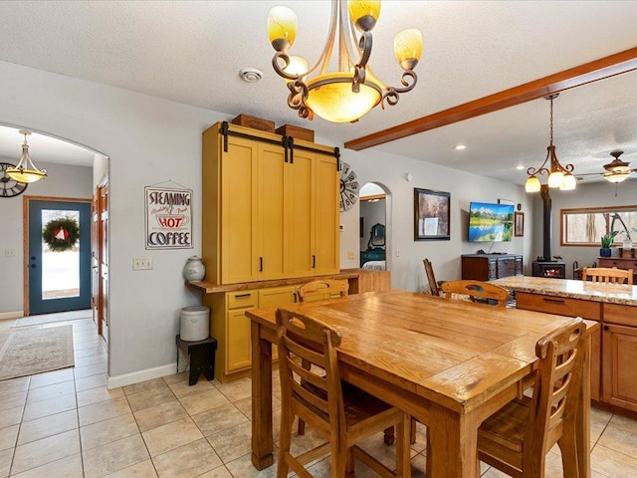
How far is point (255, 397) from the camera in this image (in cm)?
193

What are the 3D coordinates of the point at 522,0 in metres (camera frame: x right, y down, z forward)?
(1.11, -1.30, 1.82)

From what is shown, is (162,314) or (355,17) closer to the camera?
(355,17)

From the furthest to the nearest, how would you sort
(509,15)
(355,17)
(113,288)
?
(113,288) > (509,15) > (355,17)

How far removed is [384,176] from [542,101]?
7.45ft

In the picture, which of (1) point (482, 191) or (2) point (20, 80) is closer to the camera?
(2) point (20, 80)

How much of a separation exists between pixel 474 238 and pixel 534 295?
400 cm

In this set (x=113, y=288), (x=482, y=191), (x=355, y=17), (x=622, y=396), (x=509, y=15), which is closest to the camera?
(x=355, y=17)

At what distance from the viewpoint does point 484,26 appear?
2039 millimetres

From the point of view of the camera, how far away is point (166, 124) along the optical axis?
10.5ft

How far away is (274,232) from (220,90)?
1388 millimetres

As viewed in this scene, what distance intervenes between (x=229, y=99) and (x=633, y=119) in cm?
428

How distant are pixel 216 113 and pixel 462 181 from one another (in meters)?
4.95

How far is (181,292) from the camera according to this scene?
3.30 meters

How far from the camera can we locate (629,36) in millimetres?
2131

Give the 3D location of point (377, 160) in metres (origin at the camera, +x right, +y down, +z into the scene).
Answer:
(0.89, -1.17, 5.02)

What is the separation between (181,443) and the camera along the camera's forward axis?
2.17 meters

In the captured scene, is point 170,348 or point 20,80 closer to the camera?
point 20,80

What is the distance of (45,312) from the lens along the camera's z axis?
570 cm

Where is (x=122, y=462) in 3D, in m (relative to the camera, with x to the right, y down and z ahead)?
(-1.16, 1.32, 1.98)

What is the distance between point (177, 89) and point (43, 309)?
5.07m

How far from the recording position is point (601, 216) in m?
7.90

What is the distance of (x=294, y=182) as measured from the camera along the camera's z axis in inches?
139
